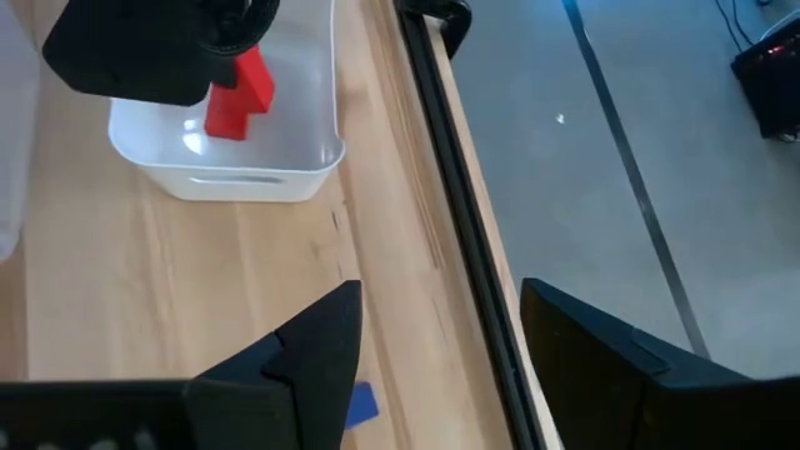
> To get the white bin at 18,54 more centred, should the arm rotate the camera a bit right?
no
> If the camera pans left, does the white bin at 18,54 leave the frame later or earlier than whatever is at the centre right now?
later
